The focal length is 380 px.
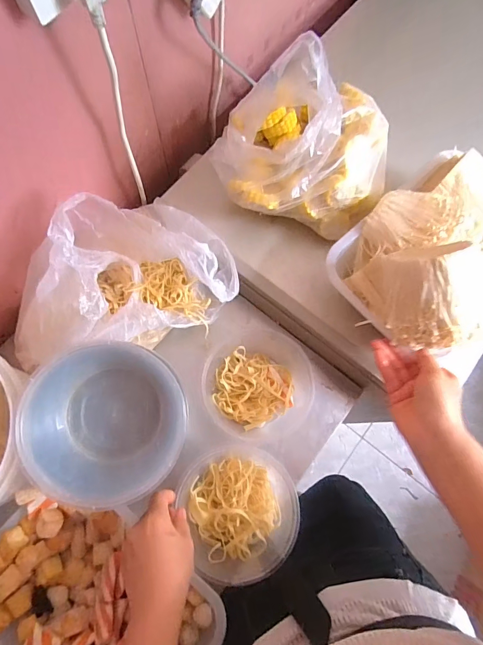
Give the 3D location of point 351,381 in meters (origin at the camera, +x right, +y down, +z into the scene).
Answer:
(0.178, 0.096, 0.622)

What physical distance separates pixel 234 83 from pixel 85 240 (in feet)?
1.341

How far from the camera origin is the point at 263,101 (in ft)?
1.588

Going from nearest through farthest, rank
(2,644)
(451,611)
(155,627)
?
(155,627) → (451,611) → (2,644)

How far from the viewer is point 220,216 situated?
605mm

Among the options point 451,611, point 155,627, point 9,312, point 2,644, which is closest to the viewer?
point 155,627

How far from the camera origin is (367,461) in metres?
1.363

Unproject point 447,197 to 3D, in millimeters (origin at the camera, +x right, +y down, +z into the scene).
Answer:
(261, -158, 485)

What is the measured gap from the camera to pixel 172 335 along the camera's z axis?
0.629 meters

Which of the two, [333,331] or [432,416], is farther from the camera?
[333,331]

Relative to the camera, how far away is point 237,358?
591mm

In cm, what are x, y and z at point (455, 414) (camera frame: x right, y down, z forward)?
(21.9, 9.5, 39.2)

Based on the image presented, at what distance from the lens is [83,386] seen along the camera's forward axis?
464 mm

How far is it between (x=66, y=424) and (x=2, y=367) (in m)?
0.097

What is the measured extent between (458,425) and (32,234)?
562 millimetres

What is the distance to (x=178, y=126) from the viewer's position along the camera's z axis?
0.645 m

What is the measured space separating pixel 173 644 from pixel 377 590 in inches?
8.44

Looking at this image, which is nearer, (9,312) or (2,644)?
(2,644)

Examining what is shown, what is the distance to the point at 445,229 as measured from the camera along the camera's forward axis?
0.476m

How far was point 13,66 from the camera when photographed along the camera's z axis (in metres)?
0.427

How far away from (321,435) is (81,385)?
36.0 centimetres

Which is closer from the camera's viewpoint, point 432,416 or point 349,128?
point 432,416

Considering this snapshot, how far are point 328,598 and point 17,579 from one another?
0.370 m
